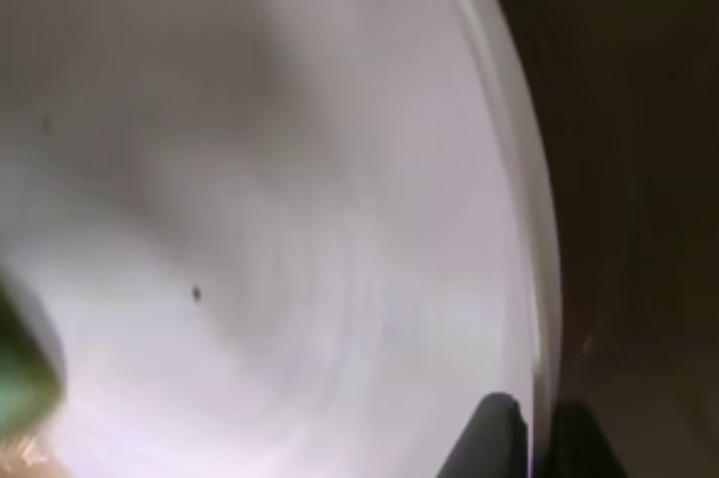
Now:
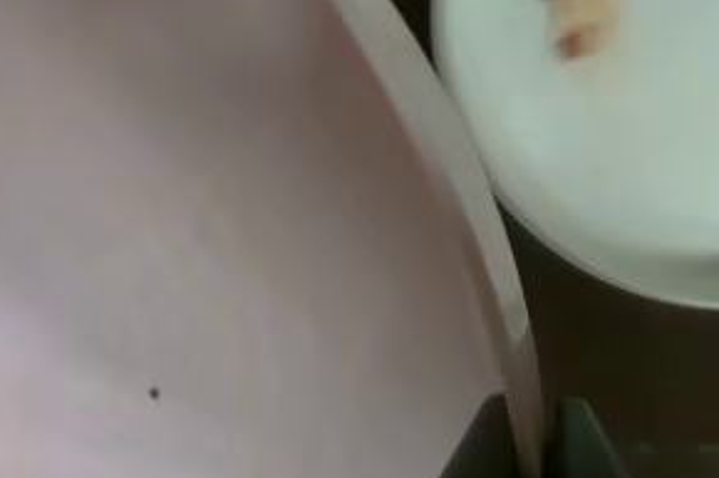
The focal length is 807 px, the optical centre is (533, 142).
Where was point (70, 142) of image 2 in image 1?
out of view
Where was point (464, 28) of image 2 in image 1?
out of view
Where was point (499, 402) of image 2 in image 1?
on the gripper
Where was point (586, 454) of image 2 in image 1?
on the gripper
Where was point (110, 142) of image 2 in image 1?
out of view
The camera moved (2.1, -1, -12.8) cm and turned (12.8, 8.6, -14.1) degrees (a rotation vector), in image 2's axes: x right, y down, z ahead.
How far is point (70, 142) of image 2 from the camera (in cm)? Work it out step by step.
In image 1: out of view, so can't triangulate
Depth ~ 13.5 cm
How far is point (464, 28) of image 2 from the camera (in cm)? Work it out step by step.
In image 1: out of view, so can't triangulate
Depth ~ 26.4 cm
